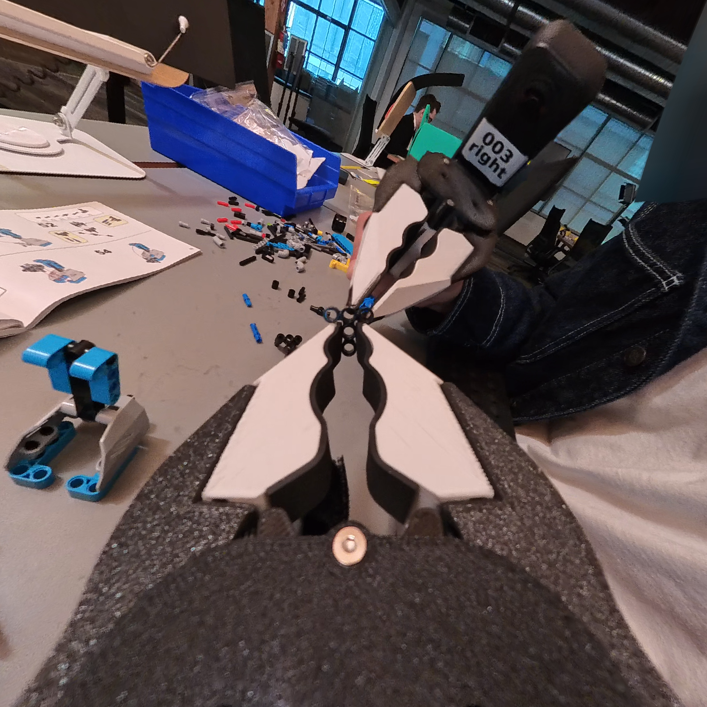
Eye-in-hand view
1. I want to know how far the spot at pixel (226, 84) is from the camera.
roughly 17.3 inches
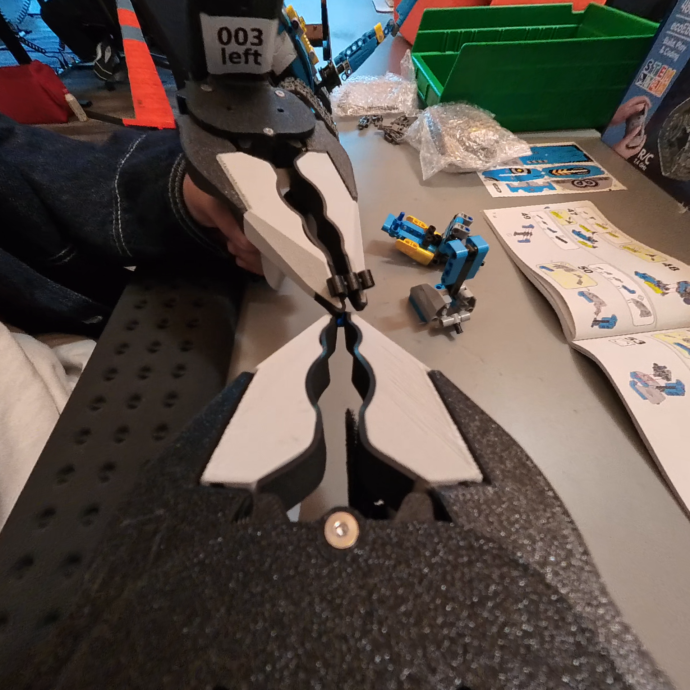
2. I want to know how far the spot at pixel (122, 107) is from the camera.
roughly 88.2 inches
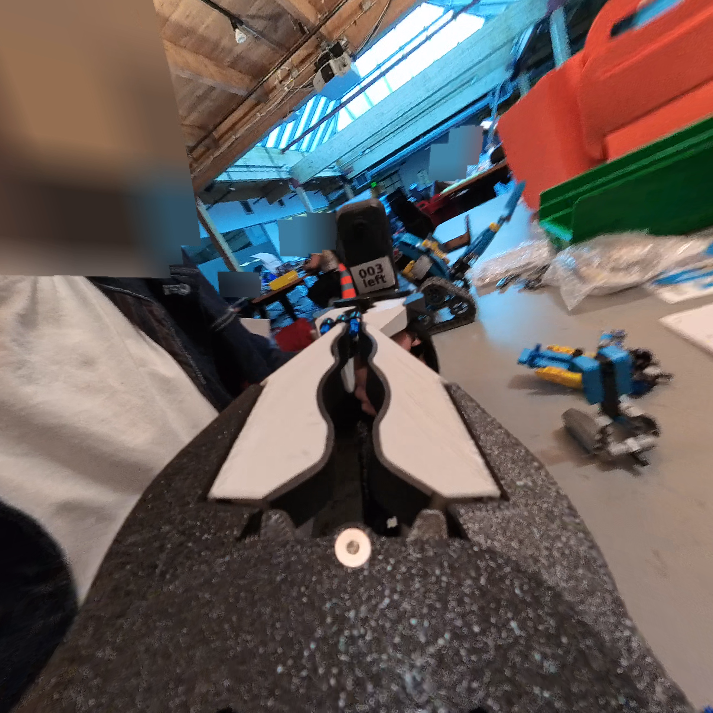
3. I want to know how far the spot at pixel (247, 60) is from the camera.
roughly 150.4 inches
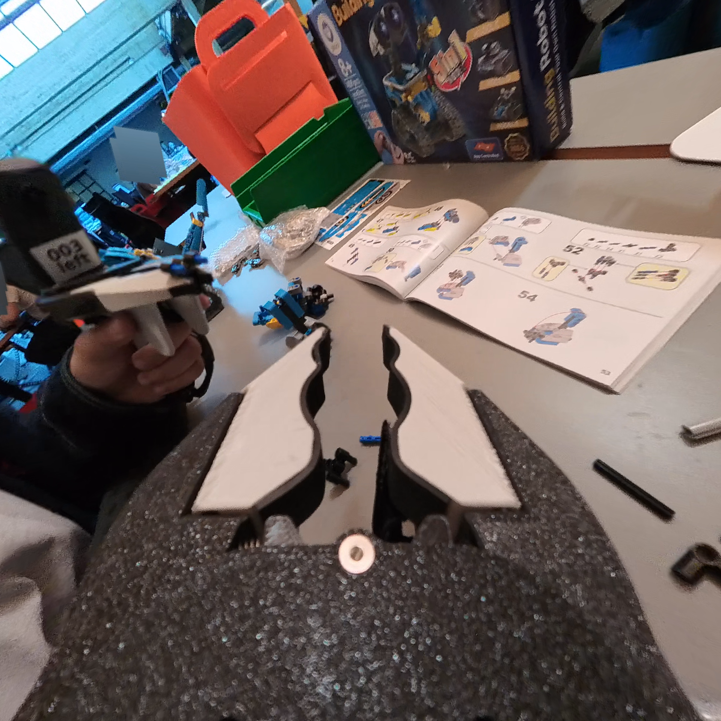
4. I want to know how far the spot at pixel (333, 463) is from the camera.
roughly 8.3 inches
